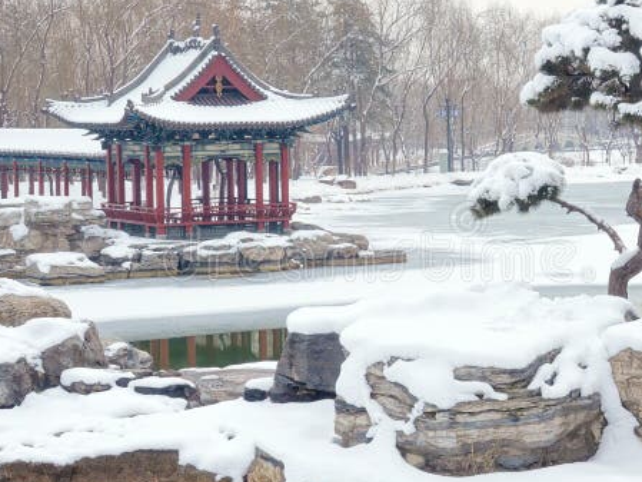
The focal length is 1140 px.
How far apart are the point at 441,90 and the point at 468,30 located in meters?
9.71

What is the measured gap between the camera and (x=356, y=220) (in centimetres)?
3630

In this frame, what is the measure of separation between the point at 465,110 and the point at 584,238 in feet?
109

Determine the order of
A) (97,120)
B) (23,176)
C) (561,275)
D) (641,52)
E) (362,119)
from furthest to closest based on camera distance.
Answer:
(362,119) > (23,176) > (97,120) > (561,275) > (641,52)

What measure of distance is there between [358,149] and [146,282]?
36720 millimetres

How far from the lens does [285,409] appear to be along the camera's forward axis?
10.8 m

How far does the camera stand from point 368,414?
9.15m

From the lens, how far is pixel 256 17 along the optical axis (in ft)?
170

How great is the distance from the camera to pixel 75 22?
5051cm

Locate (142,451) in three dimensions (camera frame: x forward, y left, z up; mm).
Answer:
(10101, 1560, -1838)

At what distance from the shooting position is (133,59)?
44827mm

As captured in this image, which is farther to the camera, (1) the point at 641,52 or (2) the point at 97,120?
(2) the point at 97,120

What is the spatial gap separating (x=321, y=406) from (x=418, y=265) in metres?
14.7

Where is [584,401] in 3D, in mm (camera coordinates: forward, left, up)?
(8730, -2027, -1234)

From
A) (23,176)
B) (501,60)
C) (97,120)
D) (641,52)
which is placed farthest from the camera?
(501,60)

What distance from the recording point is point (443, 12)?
5542 centimetres

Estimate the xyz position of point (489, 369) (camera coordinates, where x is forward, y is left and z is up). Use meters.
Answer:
(8.60, -1.28, -0.97)

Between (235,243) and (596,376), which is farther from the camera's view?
(235,243)

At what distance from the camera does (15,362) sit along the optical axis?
37.6ft

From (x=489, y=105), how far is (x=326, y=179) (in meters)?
17.3

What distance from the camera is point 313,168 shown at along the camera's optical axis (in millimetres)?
61251

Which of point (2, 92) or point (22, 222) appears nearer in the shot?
point (22, 222)

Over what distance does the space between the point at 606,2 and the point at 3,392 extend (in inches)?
288
